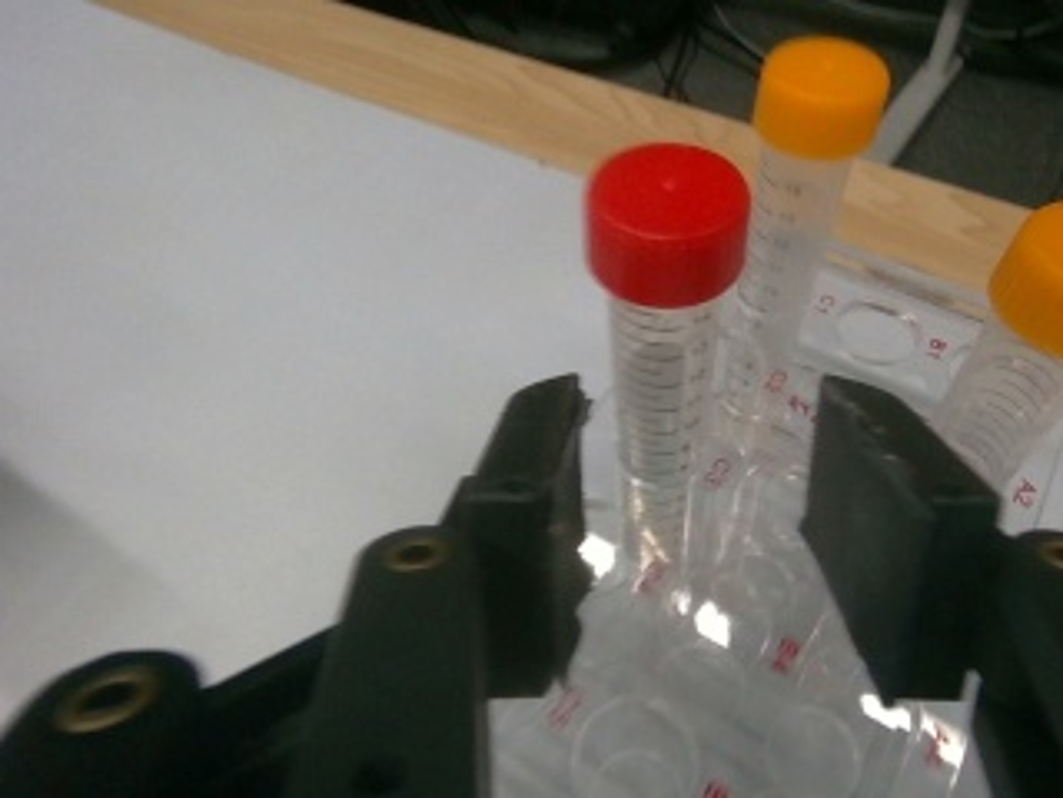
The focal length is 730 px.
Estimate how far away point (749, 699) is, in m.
0.169
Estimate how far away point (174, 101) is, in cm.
34.3
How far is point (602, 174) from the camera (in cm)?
9.1
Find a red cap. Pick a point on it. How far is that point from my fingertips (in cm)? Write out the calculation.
Where the fingertips would meet: at (683, 440), depth: about 11.2 cm
Red cap: at (669, 194), depth: about 8.8 cm
Ahead = object depth - fingertip depth = 8.8 - 11.2 = -2.4 cm
Right of the fingertips: about -0.4 cm
Down from the fingertips: about -3.1 cm
Straight-line distance = sqrt(ahead^2 + right^2 + down^2) = sqrt((-2.4)^2 + (-0.4)^2 + (-3.1)^2) = 3.9 cm
